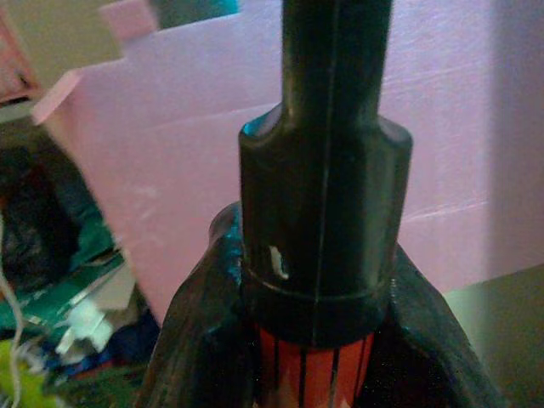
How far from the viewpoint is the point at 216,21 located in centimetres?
29.9

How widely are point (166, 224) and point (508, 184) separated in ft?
1.32

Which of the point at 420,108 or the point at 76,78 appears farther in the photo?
the point at 420,108

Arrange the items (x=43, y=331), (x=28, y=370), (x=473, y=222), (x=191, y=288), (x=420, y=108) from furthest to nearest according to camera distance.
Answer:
(x=28, y=370), (x=43, y=331), (x=473, y=222), (x=420, y=108), (x=191, y=288)

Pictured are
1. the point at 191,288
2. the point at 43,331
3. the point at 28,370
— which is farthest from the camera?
the point at 28,370

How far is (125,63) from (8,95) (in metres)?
0.36

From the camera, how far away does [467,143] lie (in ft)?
1.24

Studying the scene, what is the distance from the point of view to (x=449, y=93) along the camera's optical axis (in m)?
0.35

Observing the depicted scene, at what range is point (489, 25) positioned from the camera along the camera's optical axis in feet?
1.09

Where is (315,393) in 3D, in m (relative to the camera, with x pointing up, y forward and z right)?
(-0.034, 0.060, 0.007)

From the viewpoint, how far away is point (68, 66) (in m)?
0.30

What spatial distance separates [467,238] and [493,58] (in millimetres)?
211

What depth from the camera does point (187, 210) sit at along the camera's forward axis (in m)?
0.36

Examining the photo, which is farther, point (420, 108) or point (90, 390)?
point (90, 390)

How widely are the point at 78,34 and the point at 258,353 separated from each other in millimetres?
330

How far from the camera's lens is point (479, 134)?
14.80 inches

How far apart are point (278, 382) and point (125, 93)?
315mm

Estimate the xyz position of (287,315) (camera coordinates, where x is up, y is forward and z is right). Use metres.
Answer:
(-0.019, 0.055, 0.002)

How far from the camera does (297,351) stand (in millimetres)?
56

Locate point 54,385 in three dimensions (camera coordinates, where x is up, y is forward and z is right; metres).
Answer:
(-0.425, 0.770, -0.505)

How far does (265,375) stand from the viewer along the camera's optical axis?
0.205 ft

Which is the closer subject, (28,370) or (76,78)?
(76,78)

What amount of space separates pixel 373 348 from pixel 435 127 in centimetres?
35.4
